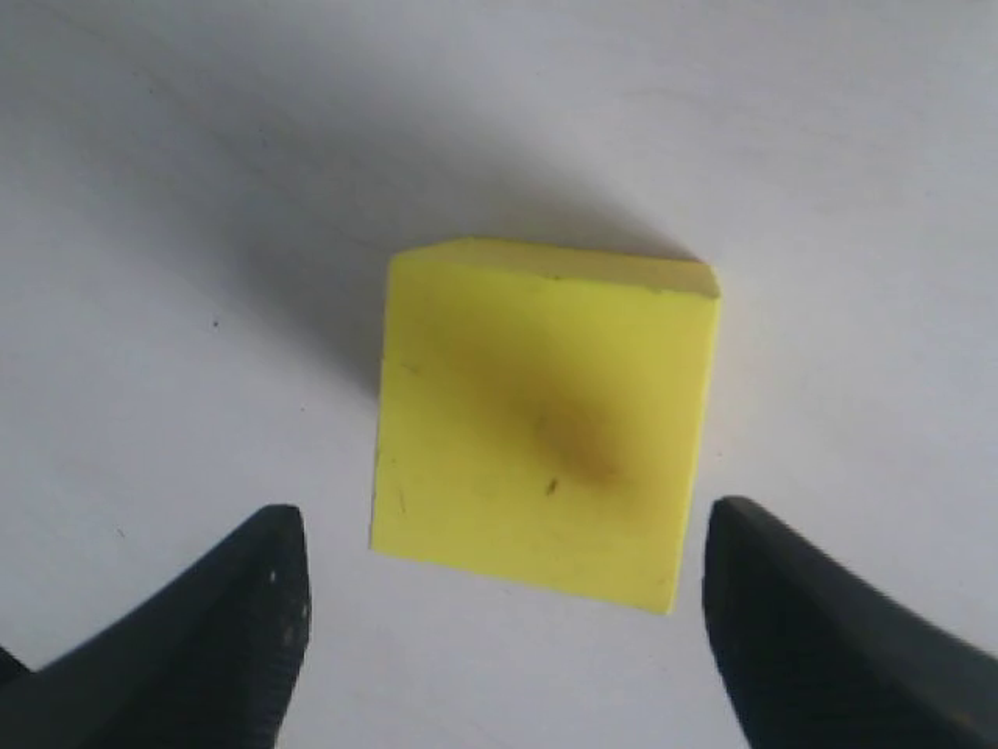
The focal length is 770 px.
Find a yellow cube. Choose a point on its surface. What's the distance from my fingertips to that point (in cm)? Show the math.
Where the fingertips would meet: at (506, 559), depth ≈ 12.0 cm
Yellow cube: at (546, 370), depth ≈ 13.9 cm
Ahead = object depth - fingertip depth = 13.9 - 12.0 = 1.9 cm
Right of the fingertips ≈ 0.8 cm
Down from the fingertips ≈ -2.9 cm
Straight-line distance = √(ahead² + right² + down²) = √(1.9² + 0.8² + (-2.9)²) = 3.6 cm
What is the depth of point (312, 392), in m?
0.221
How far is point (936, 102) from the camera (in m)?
0.171
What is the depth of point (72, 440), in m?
0.243
